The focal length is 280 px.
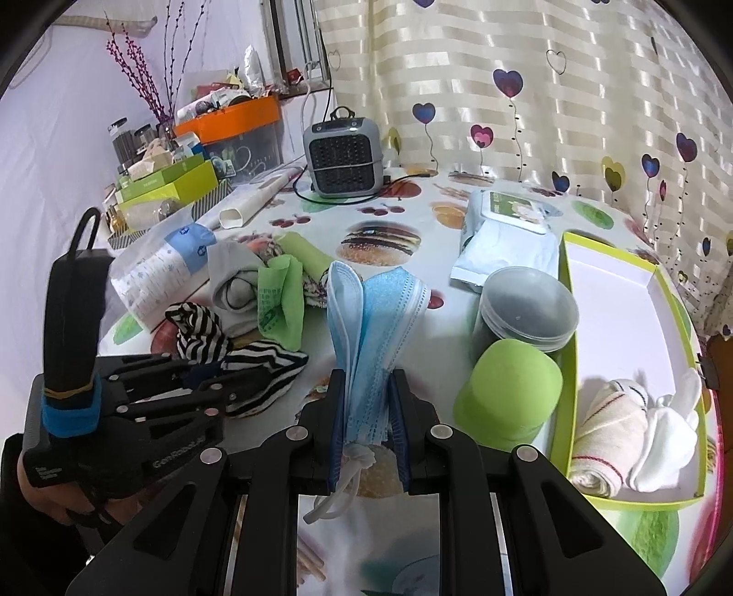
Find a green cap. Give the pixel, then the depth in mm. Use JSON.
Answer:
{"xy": [509, 390], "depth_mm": 117}

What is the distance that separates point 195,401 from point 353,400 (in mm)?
91

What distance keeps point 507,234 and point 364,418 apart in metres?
0.188

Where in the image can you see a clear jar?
[527, 317]

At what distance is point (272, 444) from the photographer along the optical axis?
72 millimetres

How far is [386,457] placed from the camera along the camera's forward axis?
0.158 metres

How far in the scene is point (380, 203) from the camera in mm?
414

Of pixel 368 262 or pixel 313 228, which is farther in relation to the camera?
pixel 313 228

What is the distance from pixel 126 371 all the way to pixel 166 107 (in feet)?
3.092

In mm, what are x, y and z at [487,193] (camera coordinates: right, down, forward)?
(135, -125, 271)

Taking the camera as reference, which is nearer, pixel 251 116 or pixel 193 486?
pixel 193 486

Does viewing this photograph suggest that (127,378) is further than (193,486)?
Yes

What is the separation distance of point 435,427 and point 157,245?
34.8 centimetres

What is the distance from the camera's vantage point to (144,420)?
0.346ft

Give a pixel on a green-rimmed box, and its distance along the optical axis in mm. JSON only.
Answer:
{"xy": [566, 367], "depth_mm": 162}

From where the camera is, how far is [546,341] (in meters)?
0.135

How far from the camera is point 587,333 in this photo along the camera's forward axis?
0.642ft

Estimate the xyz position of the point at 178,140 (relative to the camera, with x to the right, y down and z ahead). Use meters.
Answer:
(-0.513, -0.461, 0.553)

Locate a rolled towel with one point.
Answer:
[605, 436]

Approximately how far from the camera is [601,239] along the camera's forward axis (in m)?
0.304

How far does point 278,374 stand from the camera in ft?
0.630
